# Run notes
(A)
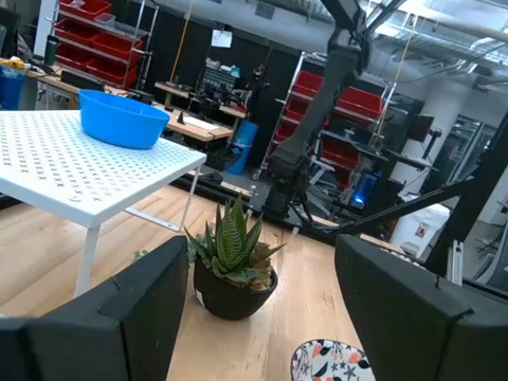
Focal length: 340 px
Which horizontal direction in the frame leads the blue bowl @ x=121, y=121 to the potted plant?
right

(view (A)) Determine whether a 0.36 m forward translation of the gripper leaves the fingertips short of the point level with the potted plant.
no

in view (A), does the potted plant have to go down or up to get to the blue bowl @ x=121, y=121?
up

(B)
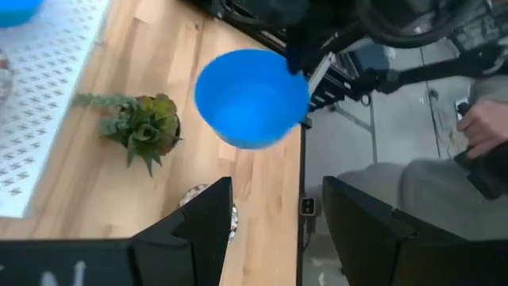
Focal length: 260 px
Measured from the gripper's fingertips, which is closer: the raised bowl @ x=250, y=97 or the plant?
raised bowl

